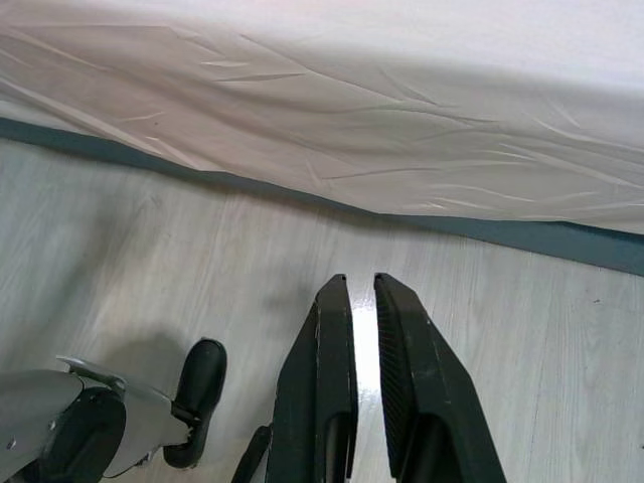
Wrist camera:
Is the point at x=160, y=173 more in the foreground than the point at x=62, y=47? Answer yes or no.
=> no
What's the camera's distance to the point at x=221, y=369? A rough figure will do.
=> The depth is 67 centimeters.
Roughly how far is the wooden floor at x=151, y=242 from the point at x=300, y=183 in the actual scene? A rough figure will do. If something is missing from the image, reply 'not visible'.
=> Best guess: 37 centimeters.
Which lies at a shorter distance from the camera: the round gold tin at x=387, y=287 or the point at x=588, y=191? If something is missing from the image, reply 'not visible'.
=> not visible
